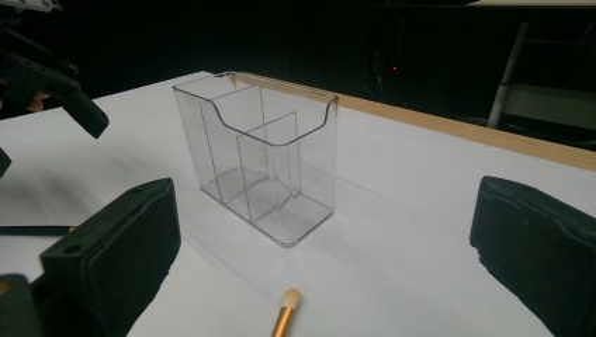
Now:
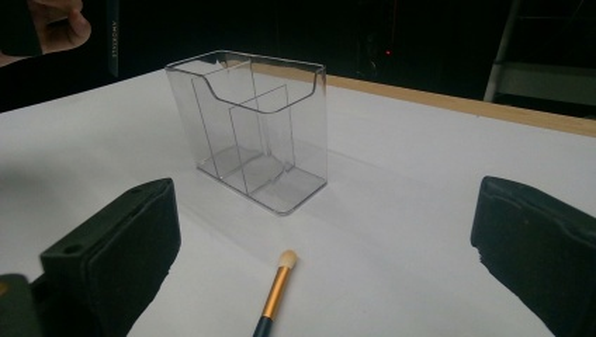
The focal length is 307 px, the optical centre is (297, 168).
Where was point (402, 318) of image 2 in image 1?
out of view
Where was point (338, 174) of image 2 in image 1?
[344, 203]
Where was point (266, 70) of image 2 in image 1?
[276, 95]
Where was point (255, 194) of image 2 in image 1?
[259, 222]
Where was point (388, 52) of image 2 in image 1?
[394, 68]
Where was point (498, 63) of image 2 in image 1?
[504, 84]
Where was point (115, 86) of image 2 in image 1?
[122, 96]
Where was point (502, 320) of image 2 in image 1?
out of view
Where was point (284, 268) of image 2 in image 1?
[287, 309]
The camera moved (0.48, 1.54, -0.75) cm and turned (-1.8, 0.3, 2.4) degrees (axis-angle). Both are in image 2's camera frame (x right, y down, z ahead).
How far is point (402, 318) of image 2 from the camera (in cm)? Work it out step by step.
Match in image 1: out of view, so can't triangulate
Depth by eye ≈ 16.4 cm
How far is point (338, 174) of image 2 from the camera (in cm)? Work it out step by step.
Match in image 1: (344, 203)
Lens distortion: small
Without the rotation = (344, 203) rotated by (1.8, -0.3, -2.4) degrees = (343, 191)
Shift in y = 191 - 174 = 17 px
Pixels from centre = 191 - 168 = 23 px
Depth = (focal length · move down - pixels from centre · move ahead) / shift = (307 · 1.54 - 23 · (-0.75)) / 17 = (472.78 - (-17.25)) / 17 = 490.03 / 17 = 28.8 cm
